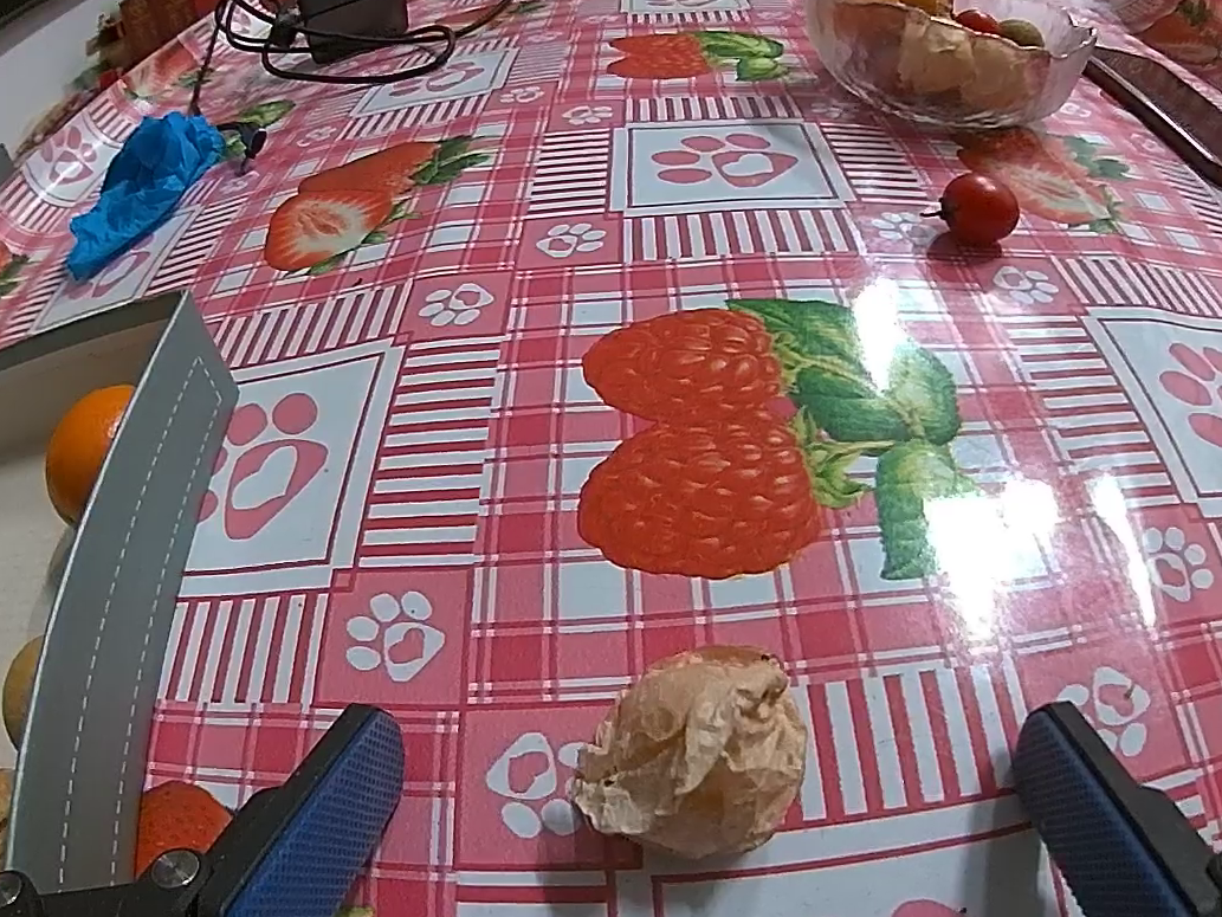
| the husked fruit width, estimated | 1.1 in. |
| the husked fruit at (691,767) distance from the tray at (123,551) | 4.5 in. |
| closest between the tray and the husked fruit | The husked fruit. |
